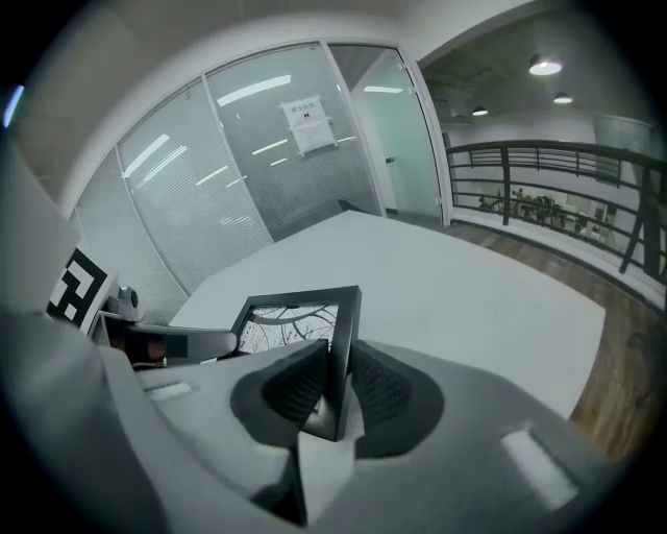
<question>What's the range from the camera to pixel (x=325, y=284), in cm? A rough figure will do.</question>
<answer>38</answer>
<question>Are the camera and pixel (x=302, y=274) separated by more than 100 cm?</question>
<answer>No</answer>
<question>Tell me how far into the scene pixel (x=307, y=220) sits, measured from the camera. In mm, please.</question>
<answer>1447</answer>
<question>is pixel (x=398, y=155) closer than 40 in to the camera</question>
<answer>No</answer>
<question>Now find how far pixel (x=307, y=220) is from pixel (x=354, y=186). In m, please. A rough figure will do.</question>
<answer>0.57</answer>
